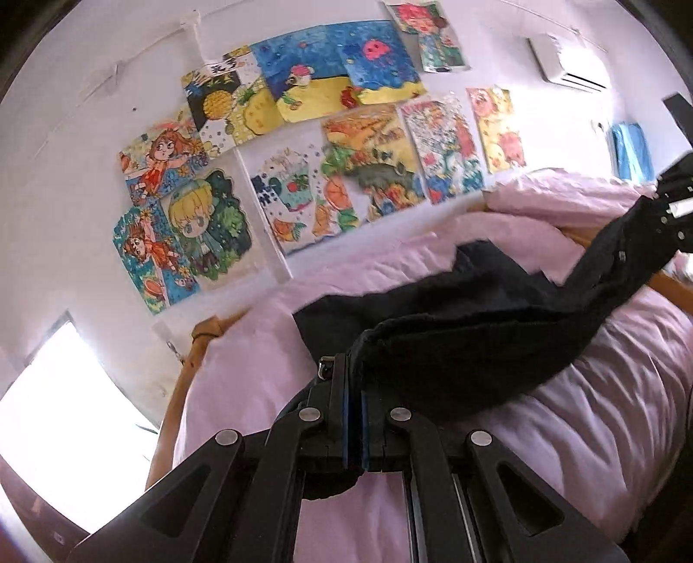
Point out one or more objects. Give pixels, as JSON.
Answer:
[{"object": "pink quilted bedspread", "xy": [607, 433]}]

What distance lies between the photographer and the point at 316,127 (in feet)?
2.208

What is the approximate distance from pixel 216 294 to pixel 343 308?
513mm

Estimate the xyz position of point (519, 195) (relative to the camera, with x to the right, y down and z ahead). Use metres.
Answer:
(0.532, -0.298, 0.660)

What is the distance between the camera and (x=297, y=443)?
6.5cm

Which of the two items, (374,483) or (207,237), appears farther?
(207,237)

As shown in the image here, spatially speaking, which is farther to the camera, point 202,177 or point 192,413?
point 202,177

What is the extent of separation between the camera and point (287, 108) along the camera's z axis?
0.608 metres

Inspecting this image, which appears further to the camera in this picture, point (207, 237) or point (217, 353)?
point (207, 237)

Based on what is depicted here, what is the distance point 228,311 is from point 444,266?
68.1cm

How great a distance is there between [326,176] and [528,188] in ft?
2.117

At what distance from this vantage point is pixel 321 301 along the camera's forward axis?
1.764ft

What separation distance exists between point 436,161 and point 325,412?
916 mm

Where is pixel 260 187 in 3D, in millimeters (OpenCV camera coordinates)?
(-255, -306, 707)

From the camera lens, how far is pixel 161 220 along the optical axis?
657 millimetres

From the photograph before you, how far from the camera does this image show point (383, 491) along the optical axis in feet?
0.765

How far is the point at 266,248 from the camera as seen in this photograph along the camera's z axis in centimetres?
78.0

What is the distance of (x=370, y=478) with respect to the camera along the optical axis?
25.3cm
